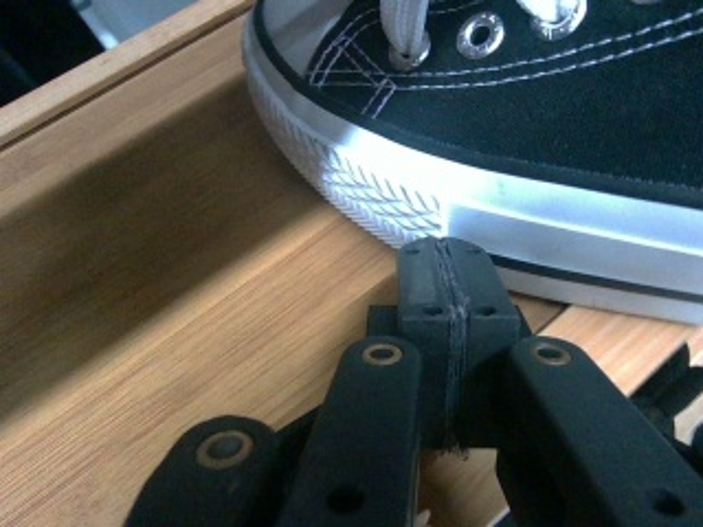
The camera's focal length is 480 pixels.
Question: Work out whether pixel [84, 332] or the ribbed white sole at [589, 233] is the more distant one.
Answer: Of pixel [84, 332] and the ribbed white sole at [589, 233], the one with the larger depth is pixel [84, 332].

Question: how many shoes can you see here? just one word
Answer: one

Question: For this photo, is pixel [304, 279] or pixel [682, 238] closer to the camera?
Answer: In the depth comparison of pixel [304, 279] and pixel [682, 238], the closer one is pixel [682, 238].

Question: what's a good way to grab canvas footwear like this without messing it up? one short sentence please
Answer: grip it firmly by the upper edge or heel and don't tug on the laces.

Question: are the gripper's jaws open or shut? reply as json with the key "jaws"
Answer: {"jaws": "shut"}

